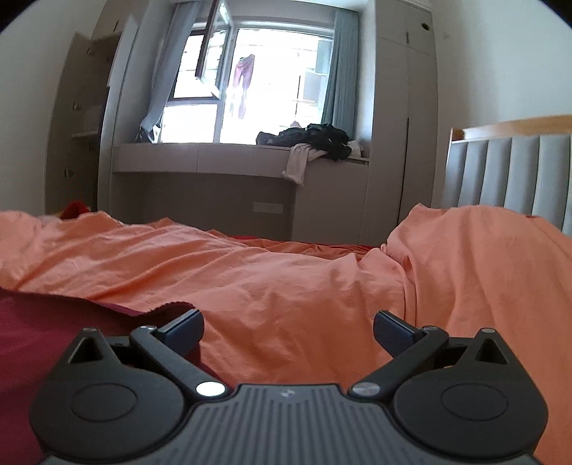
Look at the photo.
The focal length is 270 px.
Could you estimate how far the surface at 254,186 is from the camera? (Unit: m)
Answer:
2.16 meters
Depth of the surface at 114,98 from the viewer? (Unit: m)
Answer:
1.31 meters
Verify: the surface at 469,87 has smaller depth from the camera than the surface at 173,64.
Answer:
yep
how far apart the surface at 138,284 and the surface at 404,89
(Unit: m)
Answer:
2.02 meters
Range to the surface at 404,89? (Unit: m)
Answer:
1.55 meters
Would you say the surface at 301,84 or the surface at 138,284 is farther from the camera?
Answer:
the surface at 301,84
I need the actual distance from the surface at 254,186 to the surface at 114,98, not the on-screen one. (Unit: m)
Answer:
1.36 meters
